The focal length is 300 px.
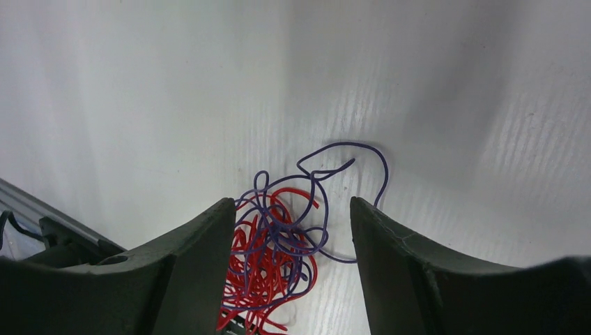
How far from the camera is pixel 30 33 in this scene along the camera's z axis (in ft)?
1.078

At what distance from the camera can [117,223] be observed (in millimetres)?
356

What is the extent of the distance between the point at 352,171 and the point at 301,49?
0.080 meters

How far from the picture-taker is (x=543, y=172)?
0.138 metres

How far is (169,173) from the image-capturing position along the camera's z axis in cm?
27.8

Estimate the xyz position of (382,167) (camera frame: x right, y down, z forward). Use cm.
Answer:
(5.2, -0.1, 17.5)

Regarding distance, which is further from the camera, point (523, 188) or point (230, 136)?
point (230, 136)

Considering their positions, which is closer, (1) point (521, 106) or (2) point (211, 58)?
(1) point (521, 106)

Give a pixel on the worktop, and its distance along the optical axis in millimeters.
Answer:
(140,104), 269 millimeters

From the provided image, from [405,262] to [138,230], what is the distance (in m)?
0.334

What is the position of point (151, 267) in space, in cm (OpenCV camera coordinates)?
(-3.1, 2.2, 6.6)

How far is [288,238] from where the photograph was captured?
213mm

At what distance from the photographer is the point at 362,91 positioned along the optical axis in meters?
0.168

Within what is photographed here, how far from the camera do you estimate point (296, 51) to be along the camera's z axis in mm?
181

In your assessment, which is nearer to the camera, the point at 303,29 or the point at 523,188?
the point at 523,188

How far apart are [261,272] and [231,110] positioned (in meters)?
0.124

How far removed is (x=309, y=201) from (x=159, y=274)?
0.145 meters

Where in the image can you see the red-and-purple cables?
[275,257]

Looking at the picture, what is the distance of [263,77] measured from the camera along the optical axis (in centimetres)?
19.8
